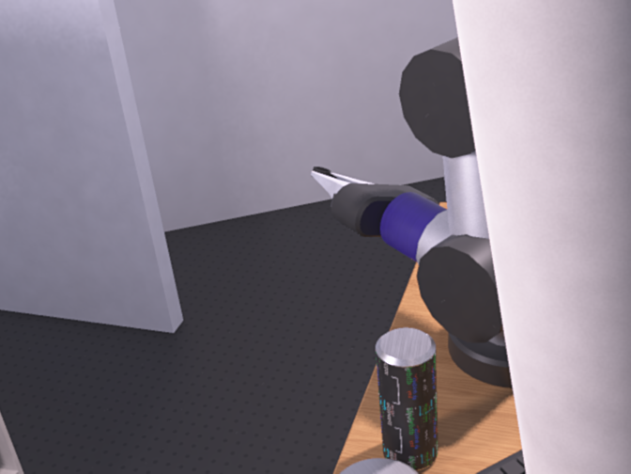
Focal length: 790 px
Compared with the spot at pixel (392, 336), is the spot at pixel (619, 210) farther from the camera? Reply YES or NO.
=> NO
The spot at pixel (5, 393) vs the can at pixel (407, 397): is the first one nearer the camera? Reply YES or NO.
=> NO
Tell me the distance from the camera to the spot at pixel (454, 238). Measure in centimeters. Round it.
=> 77
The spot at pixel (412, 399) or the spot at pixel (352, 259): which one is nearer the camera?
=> spot at pixel (412, 399)
